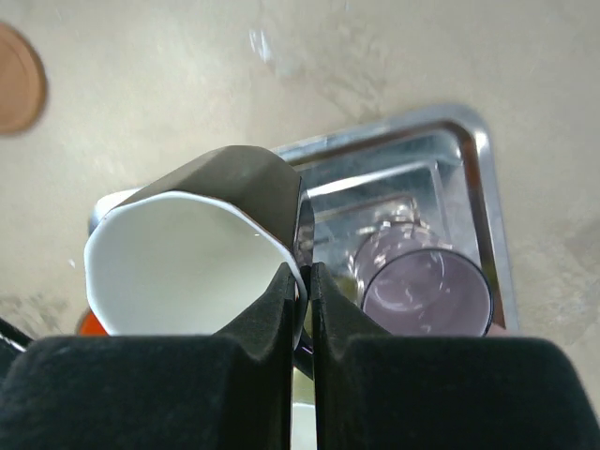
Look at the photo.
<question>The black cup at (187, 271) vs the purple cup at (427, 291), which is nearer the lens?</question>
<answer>The black cup is closer.</answer>
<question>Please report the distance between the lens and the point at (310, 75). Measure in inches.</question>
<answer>Around 11.6in.</answer>
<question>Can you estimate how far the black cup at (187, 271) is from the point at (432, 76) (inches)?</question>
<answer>Looks like 9.5in.</answer>
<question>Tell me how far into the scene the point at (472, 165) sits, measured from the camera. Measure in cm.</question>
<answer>Looks like 30.1cm.</answer>
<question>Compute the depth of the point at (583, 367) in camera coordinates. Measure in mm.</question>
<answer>346mm.</answer>
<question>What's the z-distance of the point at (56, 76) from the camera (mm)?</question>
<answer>It's about 303mm away.</answer>
